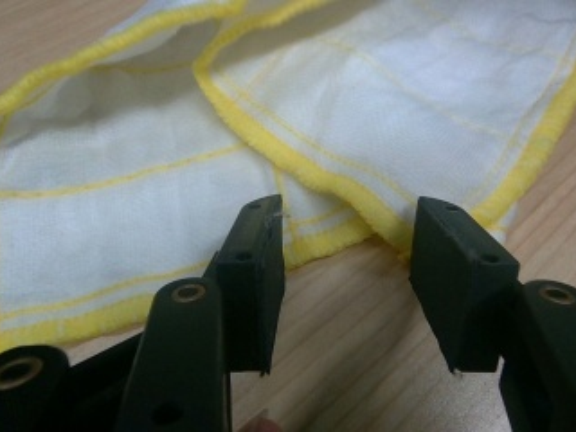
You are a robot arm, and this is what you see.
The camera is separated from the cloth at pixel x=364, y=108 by 4.6 inches.
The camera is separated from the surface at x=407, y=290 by 4.2 inches.
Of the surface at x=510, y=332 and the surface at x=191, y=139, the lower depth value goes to the surface at x=510, y=332.
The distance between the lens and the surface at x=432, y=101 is 4.8 inches.
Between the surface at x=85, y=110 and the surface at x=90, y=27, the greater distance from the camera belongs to the surface at x=90, y=27.
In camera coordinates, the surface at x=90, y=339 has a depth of 4.2 inches.
